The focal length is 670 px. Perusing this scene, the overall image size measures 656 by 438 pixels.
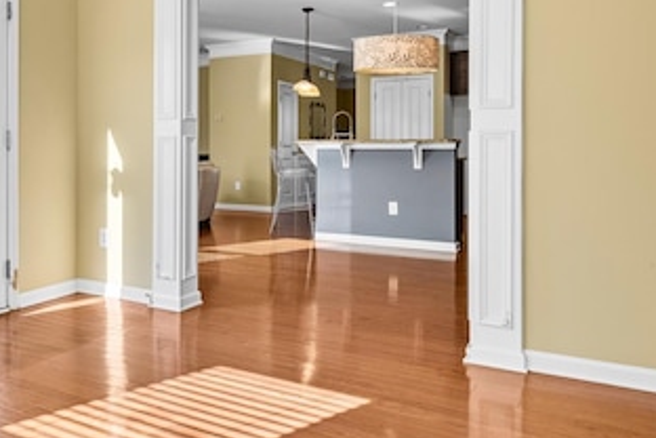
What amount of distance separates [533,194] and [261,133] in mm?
7295

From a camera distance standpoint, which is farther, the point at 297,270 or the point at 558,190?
the point at 297,270

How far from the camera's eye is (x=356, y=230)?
22.9ft

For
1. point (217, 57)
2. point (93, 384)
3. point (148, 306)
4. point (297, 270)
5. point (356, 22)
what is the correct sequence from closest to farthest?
1. point (93, 384)
2. point (148, 306)
3. point (297, 270)
4. point (356, 22)
5. point (217, 57)

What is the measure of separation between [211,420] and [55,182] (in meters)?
2.30

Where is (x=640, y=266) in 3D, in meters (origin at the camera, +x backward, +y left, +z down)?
(-3.11, -1.25, 0.17)

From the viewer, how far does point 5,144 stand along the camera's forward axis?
3690mm

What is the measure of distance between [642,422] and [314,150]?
4.74m

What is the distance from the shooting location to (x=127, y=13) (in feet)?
13.3

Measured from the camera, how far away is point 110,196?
14.0 feet

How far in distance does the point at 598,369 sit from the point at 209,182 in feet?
17.7

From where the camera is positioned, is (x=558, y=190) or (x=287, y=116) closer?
(x=558, y=190)

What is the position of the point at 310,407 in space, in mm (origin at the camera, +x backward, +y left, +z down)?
(-2723, 89, 717)

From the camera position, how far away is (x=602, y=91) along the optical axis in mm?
3064

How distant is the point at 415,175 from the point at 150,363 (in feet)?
13.3

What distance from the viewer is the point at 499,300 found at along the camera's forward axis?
331 cm

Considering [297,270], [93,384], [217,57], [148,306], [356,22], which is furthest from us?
[217,57]

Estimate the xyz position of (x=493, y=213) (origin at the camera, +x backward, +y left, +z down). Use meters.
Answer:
(-3.26, -0.72, -0.04)

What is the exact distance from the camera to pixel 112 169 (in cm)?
422

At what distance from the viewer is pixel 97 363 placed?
306 cm

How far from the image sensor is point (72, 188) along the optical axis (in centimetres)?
429

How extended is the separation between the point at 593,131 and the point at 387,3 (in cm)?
513

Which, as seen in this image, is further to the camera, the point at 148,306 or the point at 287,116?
the point at 287,116
